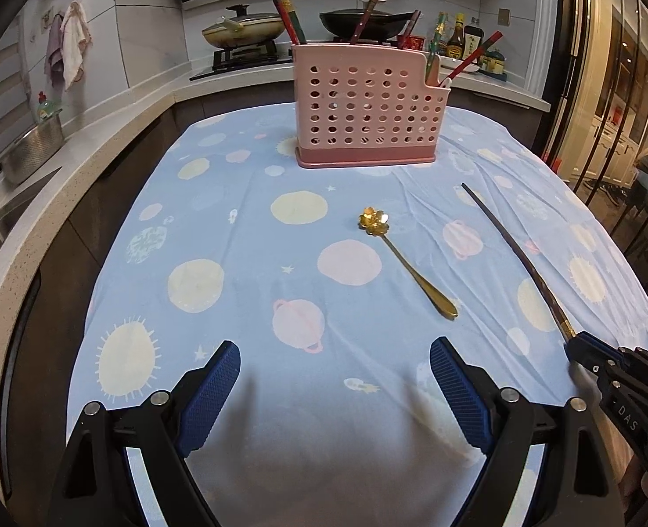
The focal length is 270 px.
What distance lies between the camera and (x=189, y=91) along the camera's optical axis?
1.840ft

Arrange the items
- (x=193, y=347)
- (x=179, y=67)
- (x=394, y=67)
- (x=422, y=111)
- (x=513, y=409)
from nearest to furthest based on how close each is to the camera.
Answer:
1. (x=513, y=409)
2. (x=193, y=347)
3. (x=394, y=67)
4. (x=422, y=111)
5. (x=179, y=67)

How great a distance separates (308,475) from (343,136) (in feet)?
1.001

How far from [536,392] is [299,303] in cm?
18.4

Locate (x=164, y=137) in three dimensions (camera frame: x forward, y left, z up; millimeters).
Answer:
(557, 414, 324)

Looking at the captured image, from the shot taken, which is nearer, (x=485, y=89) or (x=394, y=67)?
(x=394, y=67)

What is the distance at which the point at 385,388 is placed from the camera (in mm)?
144

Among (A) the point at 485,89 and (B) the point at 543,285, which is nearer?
(B) the point at 543,285

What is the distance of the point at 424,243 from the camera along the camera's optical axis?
0.220 metres

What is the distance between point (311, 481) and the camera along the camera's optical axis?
110 mm

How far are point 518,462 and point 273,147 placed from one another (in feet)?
1.259

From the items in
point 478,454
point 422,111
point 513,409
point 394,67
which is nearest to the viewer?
point 513,409

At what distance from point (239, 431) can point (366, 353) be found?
91 mm

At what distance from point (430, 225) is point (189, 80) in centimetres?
87.6

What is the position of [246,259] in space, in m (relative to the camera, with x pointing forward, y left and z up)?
(0.210, 0.062, 0.003)

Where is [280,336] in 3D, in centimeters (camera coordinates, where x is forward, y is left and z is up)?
(16.8, 2.8, -4.6)

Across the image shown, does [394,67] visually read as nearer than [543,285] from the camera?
No

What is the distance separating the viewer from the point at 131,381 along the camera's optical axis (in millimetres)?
140

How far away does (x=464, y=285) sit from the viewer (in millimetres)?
191

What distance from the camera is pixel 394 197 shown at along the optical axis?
0.262 m

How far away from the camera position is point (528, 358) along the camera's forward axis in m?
0.146

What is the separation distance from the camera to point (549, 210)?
0.862 ft

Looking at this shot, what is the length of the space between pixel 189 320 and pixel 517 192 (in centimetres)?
39.4
